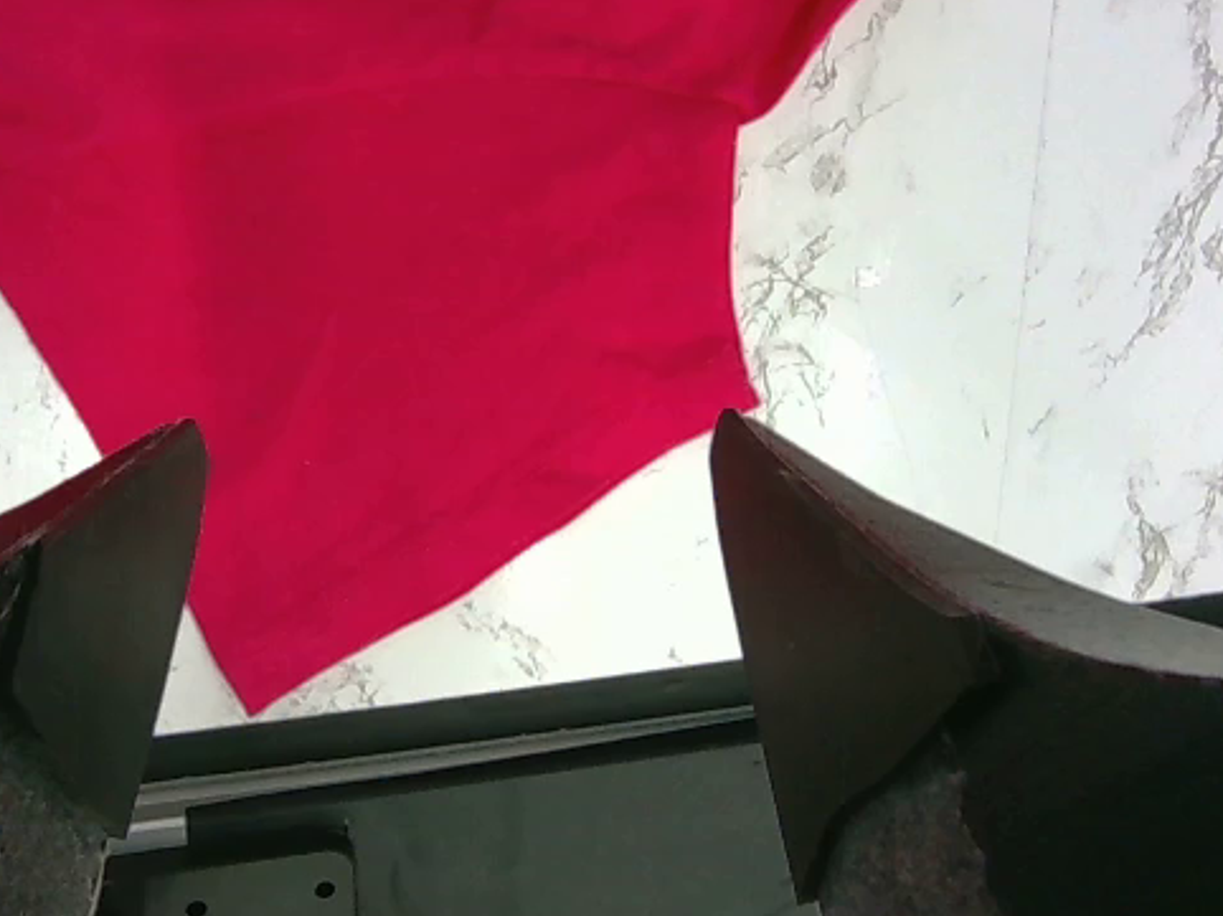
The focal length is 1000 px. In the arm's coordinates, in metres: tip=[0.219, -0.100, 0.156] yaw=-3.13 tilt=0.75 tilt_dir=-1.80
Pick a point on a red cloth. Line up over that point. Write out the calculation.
Red cloth: at (323, 52)
Where the gripper would land: (349, 308)
Offset right in the picture ≈ -0.006 m
Offset up in the picture ≈ 0.072 m
Picture right, in the arm's axes = (cos(yaw), sin(yaw)) = (cos(-3.13), sin(-3.13)) = (-1.000, -0.012)
Picture up, in the arm's axes = (-sin(yaw), cos(yaw)) = (0.012, -1.000)
Move = offset right × picture right + offset up × picture up = -0.006 × (-1.000, -0.012) + 0.072 × (0.012, -1.000) = (0.007, -0.072) m
New position = tip + move = (0.219, -0.100) + (0.007, -0.072) = (0.226, -0.172) m
Length of the move = √(0.007² + (-0.072)²) = 0.072 m
Lined up to begin with (within 0.02 m)? 0.072 ≥ 0.02, so no
